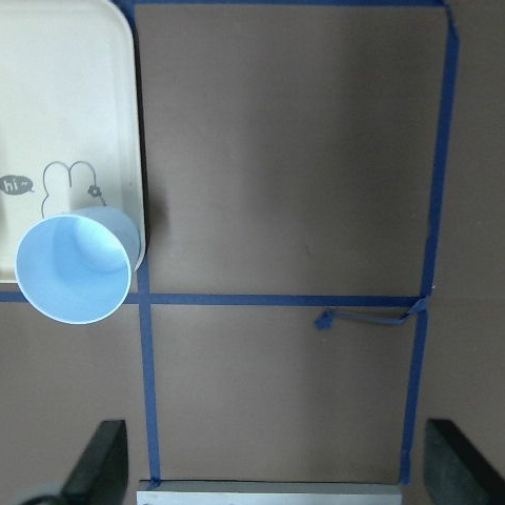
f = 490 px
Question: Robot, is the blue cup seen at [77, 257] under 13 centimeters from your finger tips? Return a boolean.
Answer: false

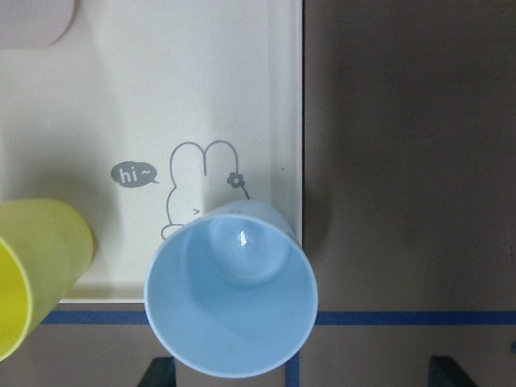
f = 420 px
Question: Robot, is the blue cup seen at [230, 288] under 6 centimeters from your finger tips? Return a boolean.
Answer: false

